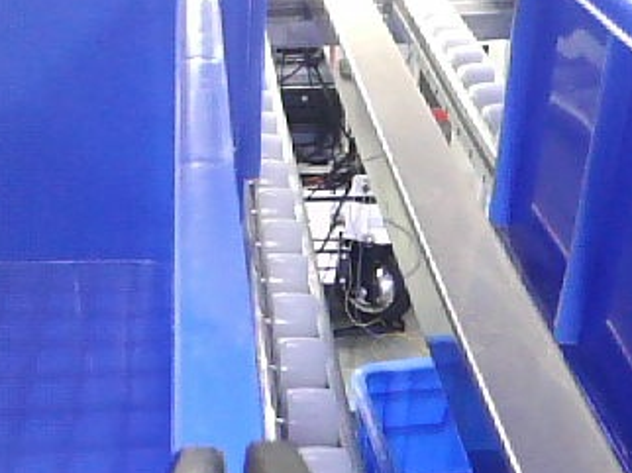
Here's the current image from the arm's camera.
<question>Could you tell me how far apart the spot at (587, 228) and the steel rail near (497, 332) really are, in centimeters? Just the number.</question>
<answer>5.4</answer>
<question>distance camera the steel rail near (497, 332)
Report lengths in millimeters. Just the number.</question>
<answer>380</answer>
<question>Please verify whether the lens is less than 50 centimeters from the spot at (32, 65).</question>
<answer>yes</answer>
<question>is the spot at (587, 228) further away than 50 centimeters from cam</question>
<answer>no</answer>
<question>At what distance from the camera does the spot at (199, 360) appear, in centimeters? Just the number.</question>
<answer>17.6</answer>
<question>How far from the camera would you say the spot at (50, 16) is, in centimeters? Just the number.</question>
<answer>39.8</answer>
